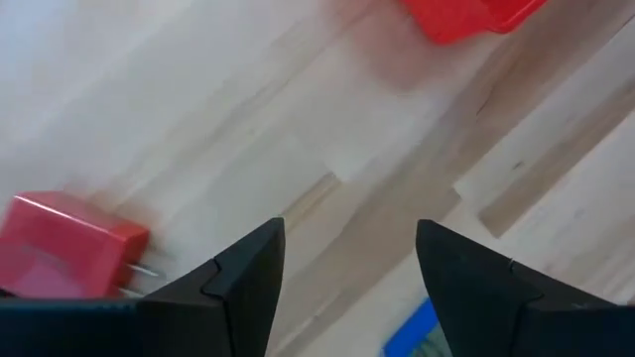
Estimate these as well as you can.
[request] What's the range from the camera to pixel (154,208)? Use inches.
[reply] 7.3 in
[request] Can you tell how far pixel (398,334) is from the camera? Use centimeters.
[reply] 19.8 cm
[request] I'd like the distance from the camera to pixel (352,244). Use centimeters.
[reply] 19.7 cm
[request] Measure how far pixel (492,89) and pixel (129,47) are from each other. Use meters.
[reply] 0.227 m
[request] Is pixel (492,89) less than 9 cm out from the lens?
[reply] nope
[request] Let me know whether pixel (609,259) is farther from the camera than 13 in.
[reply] nope
